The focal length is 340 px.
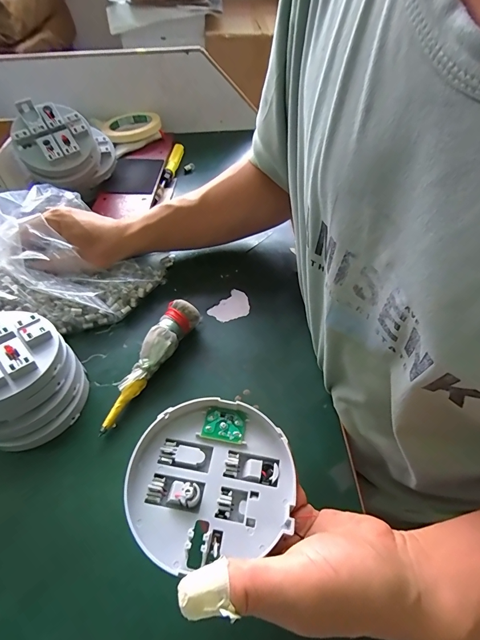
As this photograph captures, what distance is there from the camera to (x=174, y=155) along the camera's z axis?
1.994ft

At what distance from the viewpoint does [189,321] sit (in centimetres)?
37.4

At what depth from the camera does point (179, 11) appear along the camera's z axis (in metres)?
1.271

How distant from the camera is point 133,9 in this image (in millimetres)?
1262

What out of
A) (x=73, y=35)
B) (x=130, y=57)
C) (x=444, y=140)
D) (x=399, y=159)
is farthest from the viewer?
(x=73, y=35)

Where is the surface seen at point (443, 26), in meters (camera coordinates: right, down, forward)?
(0.085, -0.122, 0.141)

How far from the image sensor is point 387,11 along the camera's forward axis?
0.539 ft

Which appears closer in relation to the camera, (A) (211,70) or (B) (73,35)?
(A) (211,70)

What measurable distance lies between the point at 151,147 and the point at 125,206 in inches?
7.05

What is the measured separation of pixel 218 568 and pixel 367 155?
234 millimetres

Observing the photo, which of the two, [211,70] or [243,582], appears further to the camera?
[211,70]

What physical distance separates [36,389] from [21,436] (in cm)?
4.4

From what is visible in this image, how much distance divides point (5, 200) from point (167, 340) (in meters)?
0.236

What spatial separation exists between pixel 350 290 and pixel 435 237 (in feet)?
0.292

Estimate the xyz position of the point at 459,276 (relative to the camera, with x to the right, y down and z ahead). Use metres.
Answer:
(0.104, -0.020, 0.161)

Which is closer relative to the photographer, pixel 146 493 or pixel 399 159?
pixel 399 159

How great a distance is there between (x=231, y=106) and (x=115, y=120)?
0.224 m

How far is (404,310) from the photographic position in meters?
0.203

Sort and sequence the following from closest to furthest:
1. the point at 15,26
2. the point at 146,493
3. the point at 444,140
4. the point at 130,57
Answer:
the point at 444,140
the point at 146,493
the point at 130,57
the point at 15,26

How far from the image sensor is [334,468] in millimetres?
299

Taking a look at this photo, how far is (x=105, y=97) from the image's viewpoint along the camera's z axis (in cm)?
65.0

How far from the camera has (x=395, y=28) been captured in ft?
0.527

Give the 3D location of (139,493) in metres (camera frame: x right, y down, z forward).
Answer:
(-0.064, 0.110, 0.216)
